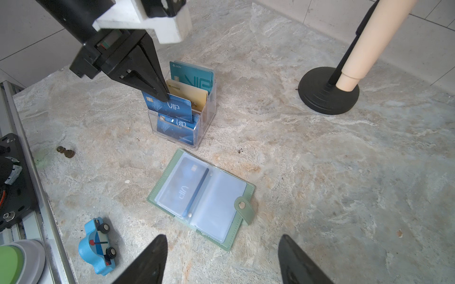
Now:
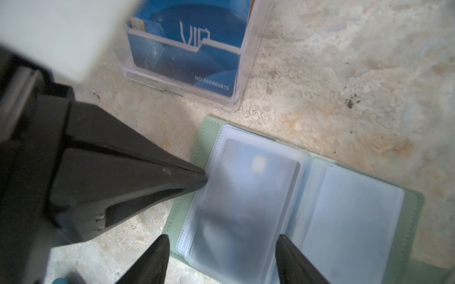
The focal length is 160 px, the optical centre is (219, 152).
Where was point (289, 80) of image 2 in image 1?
[218, 141]
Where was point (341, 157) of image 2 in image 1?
[234, 171]
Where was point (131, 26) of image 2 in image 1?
[159, 117]
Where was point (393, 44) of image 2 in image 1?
[255, 132]
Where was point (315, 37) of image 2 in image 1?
[229, 127]
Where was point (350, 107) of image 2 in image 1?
[239, 153]
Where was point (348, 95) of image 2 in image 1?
[239, 148]
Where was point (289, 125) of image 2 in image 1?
[215, 157]
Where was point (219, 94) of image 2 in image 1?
[188, 143]
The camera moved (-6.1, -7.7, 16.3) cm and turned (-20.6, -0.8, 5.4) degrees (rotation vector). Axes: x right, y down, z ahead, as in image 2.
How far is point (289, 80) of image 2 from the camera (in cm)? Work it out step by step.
Same point in image 1: (218, 141)
Lens distortion: small
Corrected for the turn = (218, 141) rotated by (20.6, 0.8, -5.4) degrees = (216, 79)
Parallax in x = 216 - 289 = -73 px
Pixels from centre = 216 - 219 = -3 px
Depth = (focal length * move right - pixels from centre * move ahead) / parallax = (160 * (-6.1) - (-3) * 16.3) / (-73) = (-976 - (-48.9)) / (-73) = -927.1 / (-73) = 12.7 cm
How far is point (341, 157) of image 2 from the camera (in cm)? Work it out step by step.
Same point in image 1: (234, 171)
Lens distortion: small
Corrected for the turn = (234, 171) rotated by (20.6, 0.8, -5.4) degrees = (236, 111)
Parallax in x = 236 - 341 = -105 px
Pixels from centre = 236 - 219 = 17 px
Depth = (focal length * move right - pixels from centre * move ahead) / parallax = (160 * (-6.1) - 17 * 16.3) / (-105) = (-976 - 277.1) / (-105) = -1253.1 / (-105) = 11.9 cm
